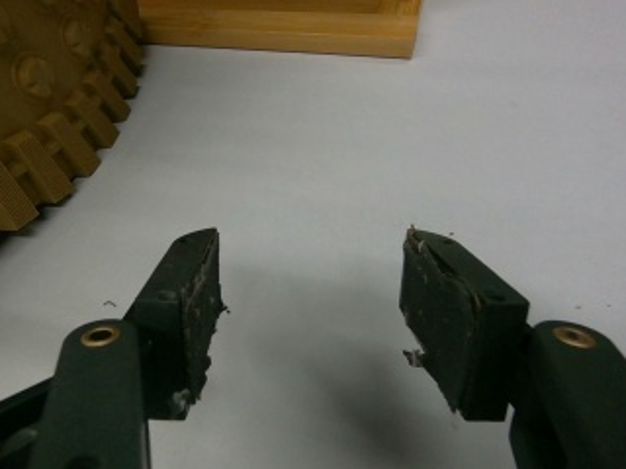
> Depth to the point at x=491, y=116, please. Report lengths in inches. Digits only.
6.9
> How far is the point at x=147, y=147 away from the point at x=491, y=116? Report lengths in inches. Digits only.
5.7
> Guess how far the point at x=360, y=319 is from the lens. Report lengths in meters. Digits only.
0.129
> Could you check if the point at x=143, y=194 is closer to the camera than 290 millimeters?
Yes
